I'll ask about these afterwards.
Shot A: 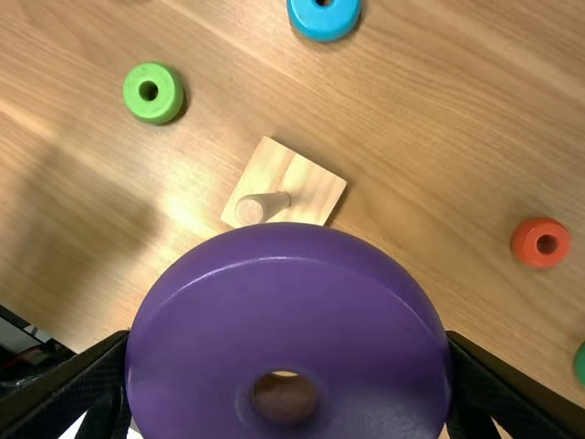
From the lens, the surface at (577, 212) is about 319 mm away.
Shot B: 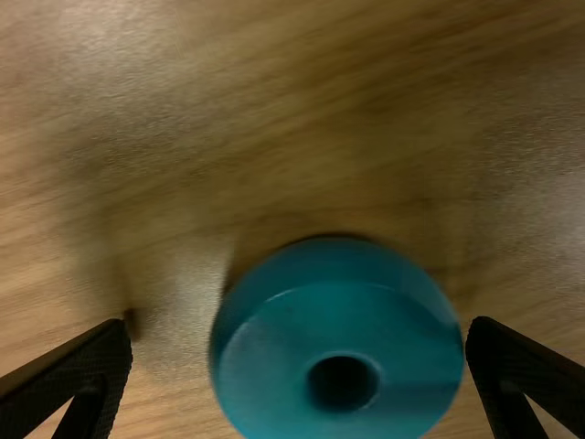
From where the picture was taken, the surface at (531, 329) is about 102 mm away.
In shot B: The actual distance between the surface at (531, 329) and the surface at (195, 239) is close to 97 mm.
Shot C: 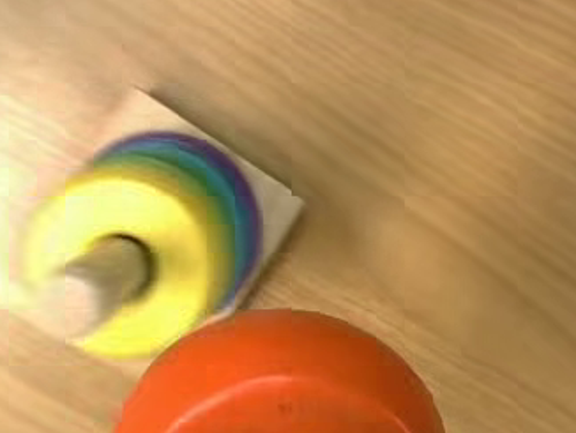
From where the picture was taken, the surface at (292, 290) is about 311 mm away.
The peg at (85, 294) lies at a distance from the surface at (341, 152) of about 202 mm.
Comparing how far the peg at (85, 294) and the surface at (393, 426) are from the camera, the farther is the peg at (85, 294).
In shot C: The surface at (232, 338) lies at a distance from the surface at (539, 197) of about 263 mm.
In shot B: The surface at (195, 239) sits 86 mm from the camera.
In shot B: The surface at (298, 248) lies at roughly 84 mm from the camera.
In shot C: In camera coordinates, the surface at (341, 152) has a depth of 308 mm.
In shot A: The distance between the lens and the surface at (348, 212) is 329 mm.
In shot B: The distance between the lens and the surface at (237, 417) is 83 mm.
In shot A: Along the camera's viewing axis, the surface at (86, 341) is 355 mm out.
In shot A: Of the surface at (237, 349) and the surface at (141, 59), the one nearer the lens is the surface at (237, 349).
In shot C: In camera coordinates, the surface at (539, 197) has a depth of 316 mm.
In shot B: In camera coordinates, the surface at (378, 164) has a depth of 81 mm.
